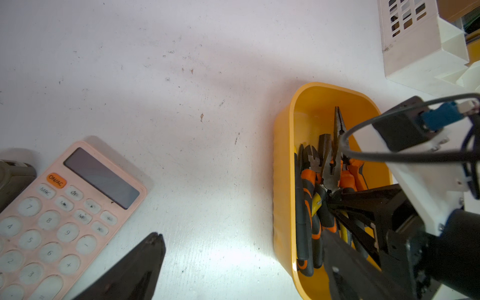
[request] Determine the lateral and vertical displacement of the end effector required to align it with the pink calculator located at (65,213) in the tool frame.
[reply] Left: 16.8 cm and down: 3.7 cm.
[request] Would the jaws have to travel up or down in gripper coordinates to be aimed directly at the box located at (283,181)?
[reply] Down.
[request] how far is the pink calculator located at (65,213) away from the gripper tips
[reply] Approximately 18.0 cm.
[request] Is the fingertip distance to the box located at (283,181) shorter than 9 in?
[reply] Yes.
